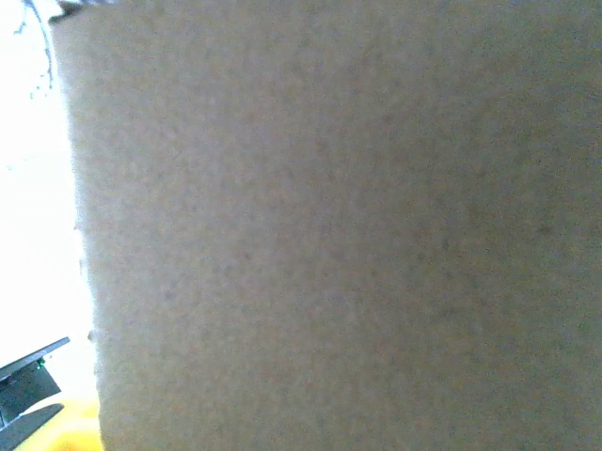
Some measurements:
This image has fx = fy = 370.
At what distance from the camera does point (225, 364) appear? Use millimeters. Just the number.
49
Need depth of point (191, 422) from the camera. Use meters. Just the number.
0.052
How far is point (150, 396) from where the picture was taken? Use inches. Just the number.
2.1
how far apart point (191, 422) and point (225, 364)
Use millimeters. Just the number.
12
